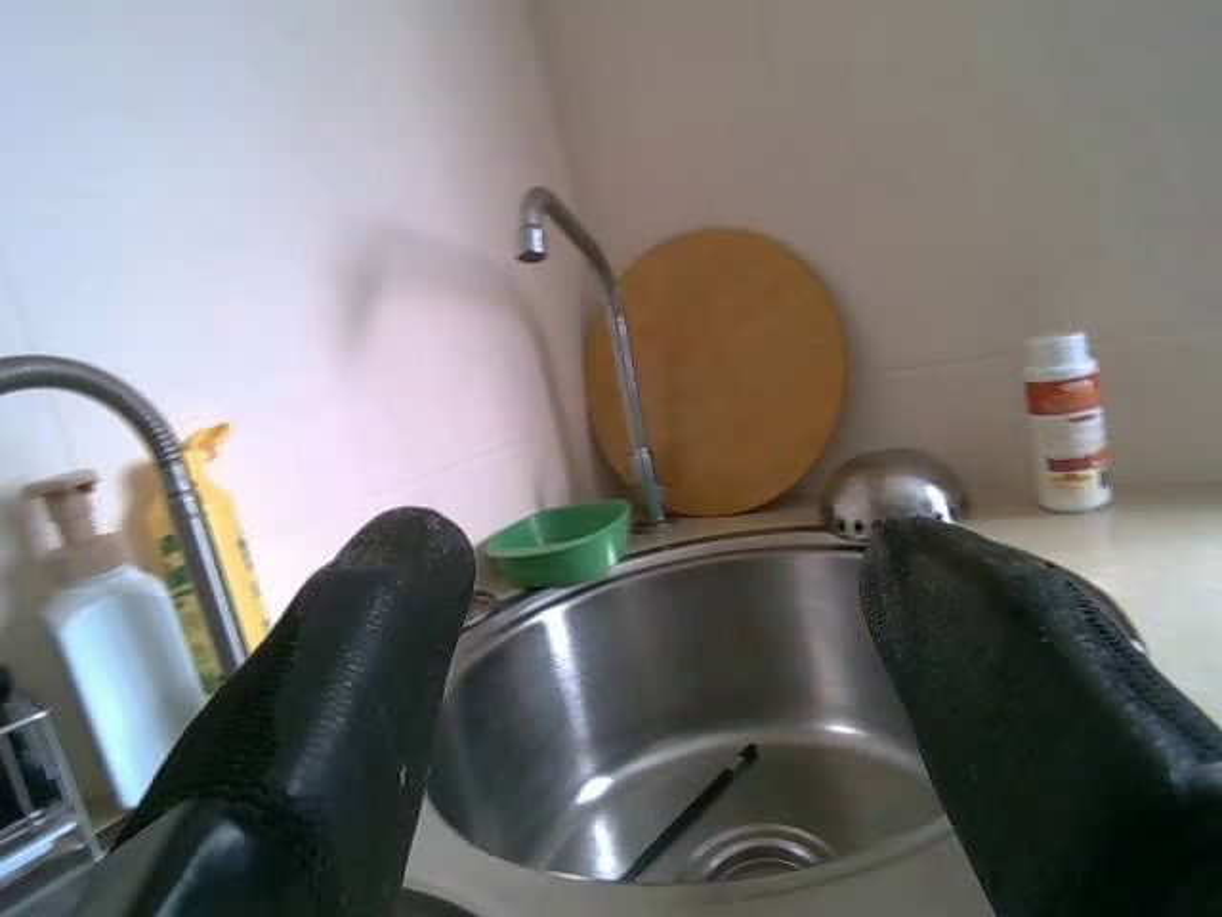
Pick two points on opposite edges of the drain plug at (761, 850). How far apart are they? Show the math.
Actual size ≈ 9.2 cm
Edges: (691, 858), (824, 843)
Apparent size = sqrt((824 - 691)^2 + (858 - 843)^2) = 134 px
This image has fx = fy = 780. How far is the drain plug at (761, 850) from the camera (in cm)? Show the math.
Distance = focal length * actual size / apparent size = 780 * 9.2 / 134 = 53.6 cm
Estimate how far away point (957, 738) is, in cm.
8.0
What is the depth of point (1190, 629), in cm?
38.7
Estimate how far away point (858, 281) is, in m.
0.700
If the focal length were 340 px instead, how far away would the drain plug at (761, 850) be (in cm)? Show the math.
Distance = focal length * actual size / apparent size = 340 * 9.2 / 134 = 23.3 cm
